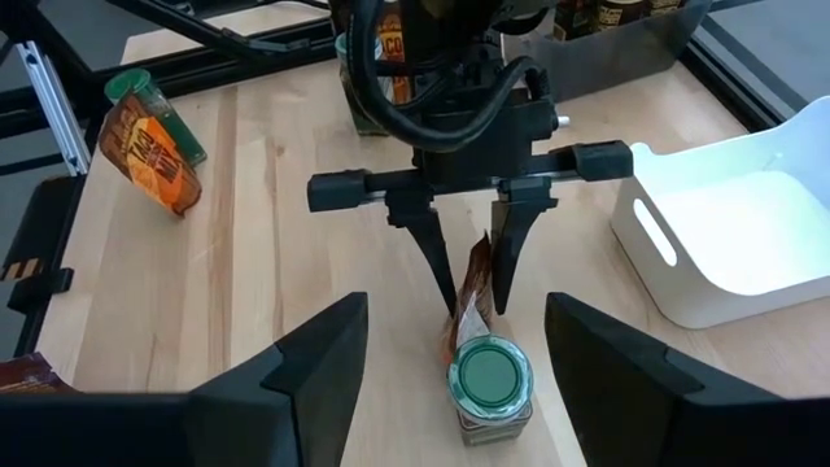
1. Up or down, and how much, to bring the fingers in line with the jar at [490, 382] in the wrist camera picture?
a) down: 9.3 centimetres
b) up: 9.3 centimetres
a
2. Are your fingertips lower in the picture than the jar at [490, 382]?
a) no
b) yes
a
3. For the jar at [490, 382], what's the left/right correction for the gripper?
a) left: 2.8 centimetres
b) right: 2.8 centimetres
b
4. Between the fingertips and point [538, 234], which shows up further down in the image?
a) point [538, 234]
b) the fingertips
b
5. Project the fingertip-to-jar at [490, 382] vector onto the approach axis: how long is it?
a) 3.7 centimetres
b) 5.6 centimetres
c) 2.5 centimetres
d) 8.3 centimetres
d
